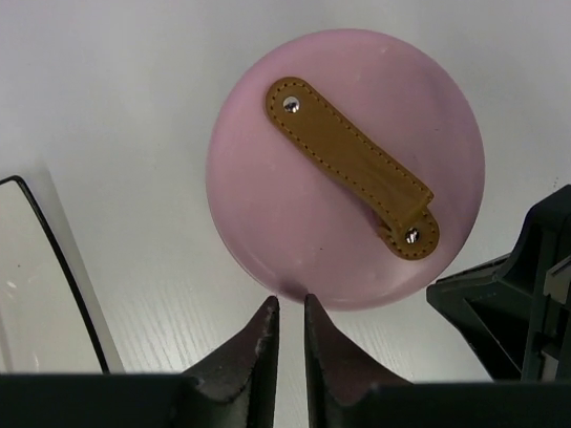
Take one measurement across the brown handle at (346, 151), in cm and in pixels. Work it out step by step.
True size ~ 8.1 cm
Edge pixels: (280, 80), (436, 248)
Size in the image = sqrt((436 - 280)**2 + (248 - 80)**2) = 229 px
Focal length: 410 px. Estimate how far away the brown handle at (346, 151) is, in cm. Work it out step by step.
Distance = focal length * true size / size in the image = 410 * 8.1 / 229 = 14.5 cm
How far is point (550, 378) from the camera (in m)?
0.142
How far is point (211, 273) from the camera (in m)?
0.302
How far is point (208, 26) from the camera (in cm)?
30.0
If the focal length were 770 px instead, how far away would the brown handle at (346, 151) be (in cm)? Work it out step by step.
Distance = focal length * true size / size in the image = 770 * 8.1 / 229 = 27.2 cm
